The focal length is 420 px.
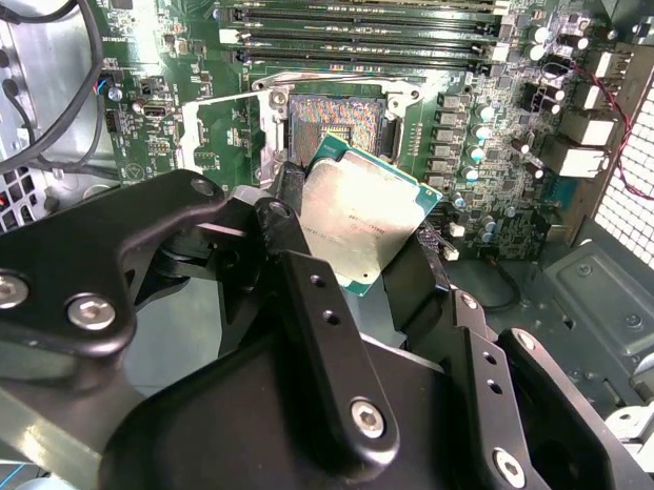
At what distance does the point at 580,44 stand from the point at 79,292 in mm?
277

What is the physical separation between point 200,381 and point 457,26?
0.781 feet

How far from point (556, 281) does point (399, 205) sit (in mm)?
170

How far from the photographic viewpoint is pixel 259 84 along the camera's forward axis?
247 mm

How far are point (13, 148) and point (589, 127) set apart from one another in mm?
302

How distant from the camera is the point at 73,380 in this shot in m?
0.06

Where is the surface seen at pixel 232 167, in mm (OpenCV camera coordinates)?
(-63, -51, 275)

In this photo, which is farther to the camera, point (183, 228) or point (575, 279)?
point (575, 279)

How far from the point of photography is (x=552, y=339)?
24.7cm

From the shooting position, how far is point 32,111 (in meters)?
0.26

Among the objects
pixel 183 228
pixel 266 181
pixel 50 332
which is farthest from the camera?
pixel 266 181

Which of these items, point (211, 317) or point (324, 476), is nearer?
point (324, 476)

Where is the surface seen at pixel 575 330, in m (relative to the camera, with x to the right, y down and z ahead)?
(0.139, 0.048, 0.233)

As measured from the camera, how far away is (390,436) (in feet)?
0.21

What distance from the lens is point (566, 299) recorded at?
0.803 feet

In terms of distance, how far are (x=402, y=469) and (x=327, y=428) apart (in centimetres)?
1.6

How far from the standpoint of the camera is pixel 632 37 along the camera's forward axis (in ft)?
0.73

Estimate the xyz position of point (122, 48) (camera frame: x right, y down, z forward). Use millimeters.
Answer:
(-118, -113, 235)

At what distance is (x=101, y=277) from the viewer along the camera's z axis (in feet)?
0.23

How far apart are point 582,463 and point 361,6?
0.745 feet

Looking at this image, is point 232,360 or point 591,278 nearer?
point 232,360

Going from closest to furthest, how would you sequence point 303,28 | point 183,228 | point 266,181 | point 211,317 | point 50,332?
point 50,332, point 183,228, point 303,28, point 211,317, point 266,181

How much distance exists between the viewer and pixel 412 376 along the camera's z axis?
0.284ft
